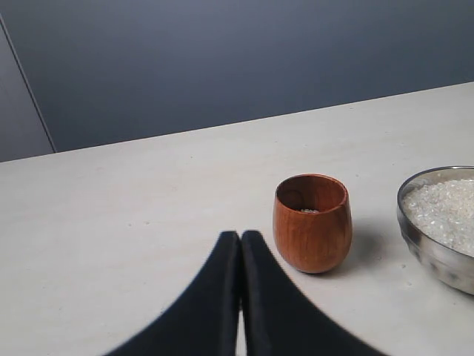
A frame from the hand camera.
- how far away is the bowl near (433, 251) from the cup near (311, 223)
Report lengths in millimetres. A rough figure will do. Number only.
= 97
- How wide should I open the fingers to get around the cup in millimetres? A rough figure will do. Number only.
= 70
